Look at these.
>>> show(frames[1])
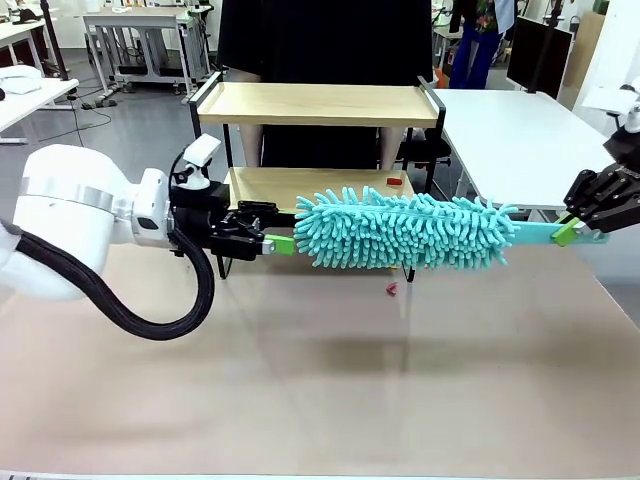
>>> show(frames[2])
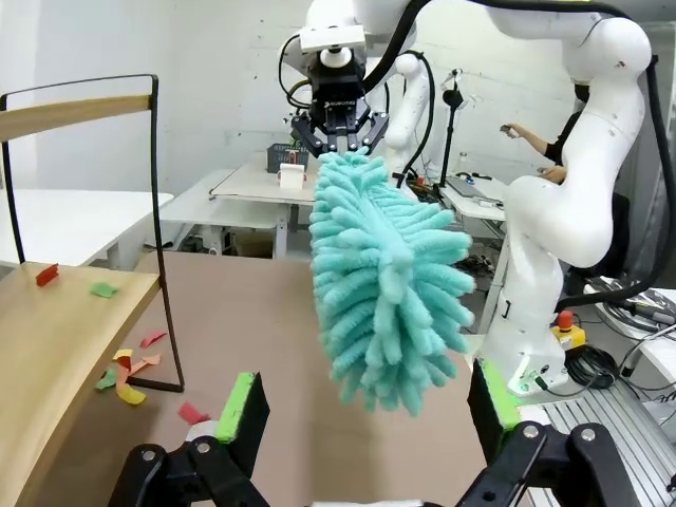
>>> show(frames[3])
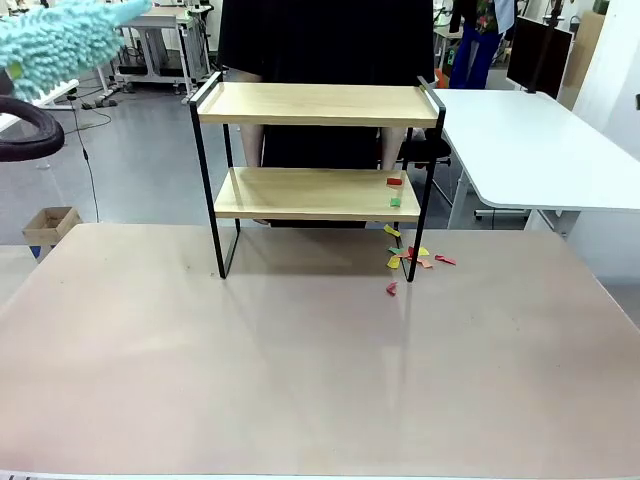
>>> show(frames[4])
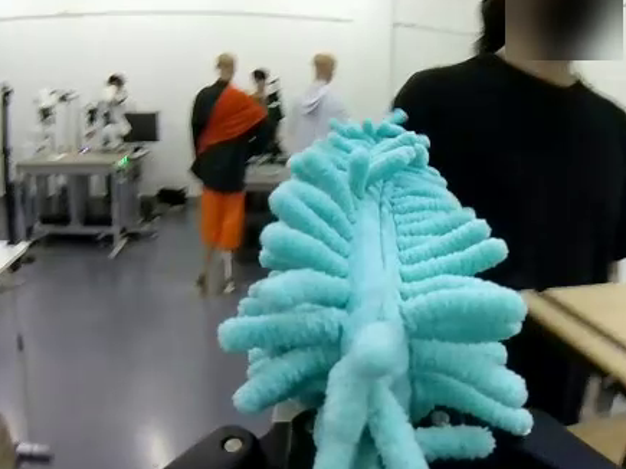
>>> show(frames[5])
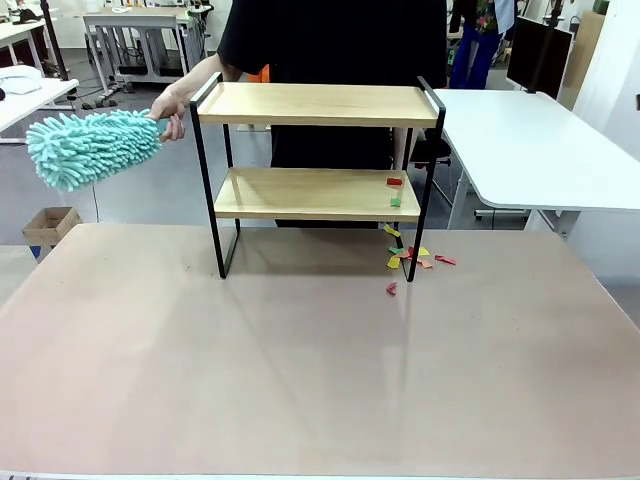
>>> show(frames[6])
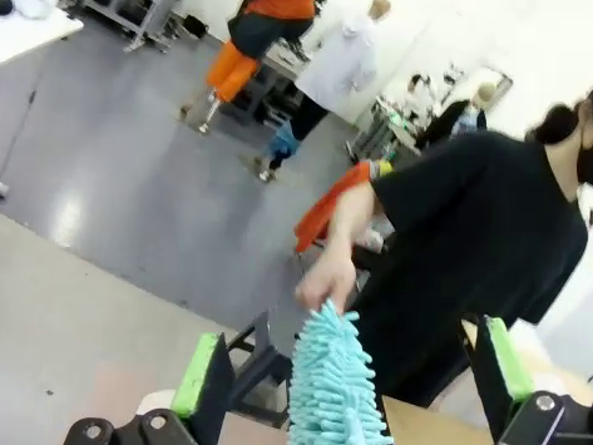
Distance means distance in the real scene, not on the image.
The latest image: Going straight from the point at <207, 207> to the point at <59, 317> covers 135.9 centimetres.
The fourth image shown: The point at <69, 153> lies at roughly 445.6 centimetres from the camera.
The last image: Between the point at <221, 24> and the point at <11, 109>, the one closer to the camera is the point at <11, 109>.
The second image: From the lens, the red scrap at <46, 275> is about 31.6 centimetres away.
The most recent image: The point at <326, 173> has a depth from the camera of 442.9 centimetres.
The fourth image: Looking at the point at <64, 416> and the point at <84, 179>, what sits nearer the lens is the point at <64, 416>.
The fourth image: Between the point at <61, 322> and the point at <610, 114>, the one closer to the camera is the point at <610, 114>.
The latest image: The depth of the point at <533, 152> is 75.2 centimetres.
